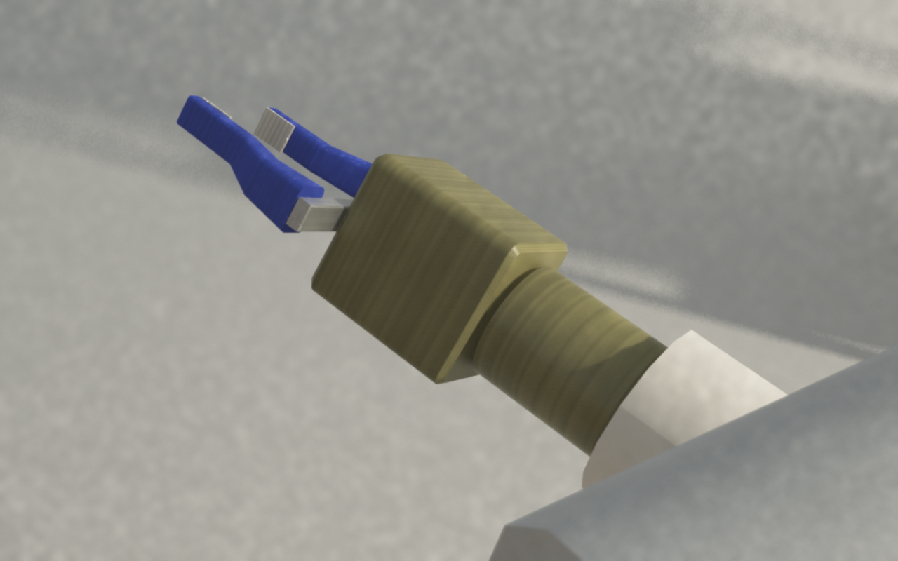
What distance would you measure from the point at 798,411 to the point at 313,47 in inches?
35.03

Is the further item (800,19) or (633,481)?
(800,19)

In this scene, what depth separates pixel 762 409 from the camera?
22.1 cm

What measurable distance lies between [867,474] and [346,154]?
0.32m

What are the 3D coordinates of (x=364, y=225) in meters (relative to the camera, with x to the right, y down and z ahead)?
(-0.028, -0.018, 0.413)

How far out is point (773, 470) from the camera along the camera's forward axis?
0.19 meters

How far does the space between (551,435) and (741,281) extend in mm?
195

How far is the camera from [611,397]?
1.247 ft

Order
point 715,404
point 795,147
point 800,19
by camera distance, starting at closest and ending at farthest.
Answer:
point 715,404 → point 795,147 → point 800,19

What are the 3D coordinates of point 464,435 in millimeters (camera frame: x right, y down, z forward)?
(9, 95, 763)

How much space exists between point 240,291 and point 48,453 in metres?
0.17

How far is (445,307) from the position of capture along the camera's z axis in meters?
0.40

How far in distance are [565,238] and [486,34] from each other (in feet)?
0.86

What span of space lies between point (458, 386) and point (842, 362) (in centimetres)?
25.2

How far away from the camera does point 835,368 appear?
0.81m

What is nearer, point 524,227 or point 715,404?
point 715,404

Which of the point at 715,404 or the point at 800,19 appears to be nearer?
the point at 715,404

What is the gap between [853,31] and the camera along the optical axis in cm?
108.2

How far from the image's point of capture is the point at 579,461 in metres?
0.75

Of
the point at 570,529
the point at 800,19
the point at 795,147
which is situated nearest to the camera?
the point at 570,529

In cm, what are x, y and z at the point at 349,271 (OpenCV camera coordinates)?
(-3.4, -0.3, 41.7)

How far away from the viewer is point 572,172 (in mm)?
941

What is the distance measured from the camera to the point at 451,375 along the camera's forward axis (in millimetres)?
407
